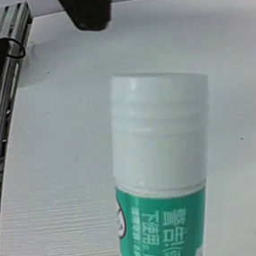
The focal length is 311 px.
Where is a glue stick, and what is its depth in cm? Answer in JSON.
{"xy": [158, 174], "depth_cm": 5.6}
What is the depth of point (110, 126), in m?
0.424
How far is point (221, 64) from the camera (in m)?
0.477
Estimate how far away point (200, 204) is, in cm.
6.2
